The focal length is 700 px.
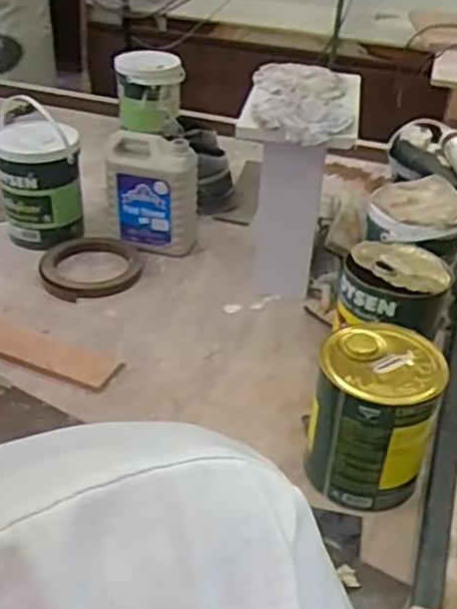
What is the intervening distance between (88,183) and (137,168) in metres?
0.454

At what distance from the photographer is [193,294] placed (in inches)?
54.59

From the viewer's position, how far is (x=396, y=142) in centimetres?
143.6

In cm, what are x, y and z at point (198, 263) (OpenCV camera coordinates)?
(-6.4, -8.7, 148.5)

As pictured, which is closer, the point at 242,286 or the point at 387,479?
the point at 387,479

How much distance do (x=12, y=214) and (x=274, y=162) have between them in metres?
0.575

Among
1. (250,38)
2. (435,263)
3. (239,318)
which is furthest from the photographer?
(250,38)

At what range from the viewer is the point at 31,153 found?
1.414 m

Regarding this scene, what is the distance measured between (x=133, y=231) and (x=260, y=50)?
1.533m

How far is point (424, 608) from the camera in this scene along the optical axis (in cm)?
79.4

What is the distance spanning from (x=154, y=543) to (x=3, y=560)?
3.9 cm

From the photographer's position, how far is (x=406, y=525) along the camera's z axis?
92.6cm

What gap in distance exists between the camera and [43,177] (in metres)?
1.417

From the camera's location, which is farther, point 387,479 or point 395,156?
point 395,156

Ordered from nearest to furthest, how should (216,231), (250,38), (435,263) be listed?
(435,263) → (216,231) → (250,38)

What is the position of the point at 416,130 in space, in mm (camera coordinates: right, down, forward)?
(378, -349, 1426)

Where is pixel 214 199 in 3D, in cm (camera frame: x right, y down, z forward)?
(-3.4, -24.3, 164.0)

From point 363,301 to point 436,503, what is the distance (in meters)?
0.308

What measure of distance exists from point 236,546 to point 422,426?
2.395 feet

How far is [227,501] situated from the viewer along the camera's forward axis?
19.8cm

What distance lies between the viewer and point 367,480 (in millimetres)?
916

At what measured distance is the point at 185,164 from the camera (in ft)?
4.525

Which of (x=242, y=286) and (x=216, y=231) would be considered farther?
(x=216, y=231)
